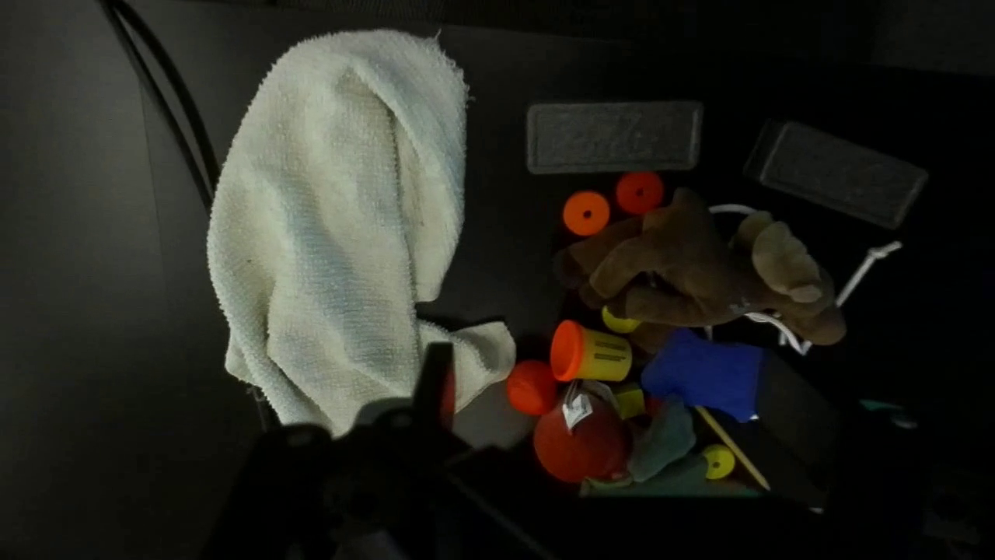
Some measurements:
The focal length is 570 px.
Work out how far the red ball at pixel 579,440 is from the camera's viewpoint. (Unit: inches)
18.1 inches
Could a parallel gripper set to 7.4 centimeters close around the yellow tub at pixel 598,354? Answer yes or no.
Yes
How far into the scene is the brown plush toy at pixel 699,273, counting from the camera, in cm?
38.7 centimeters
